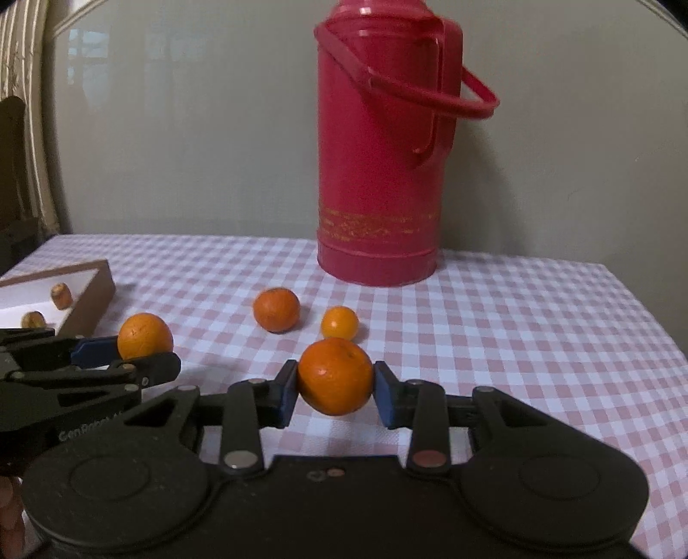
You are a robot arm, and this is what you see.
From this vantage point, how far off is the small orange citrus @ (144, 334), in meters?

It's 0.169 meters away.

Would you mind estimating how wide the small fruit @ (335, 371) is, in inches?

About 1.2 inches across.

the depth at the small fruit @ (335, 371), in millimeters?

Its depth is about 121 millimeters.

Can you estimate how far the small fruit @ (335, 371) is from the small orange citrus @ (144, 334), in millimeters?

That's roughly 126 millimeters.

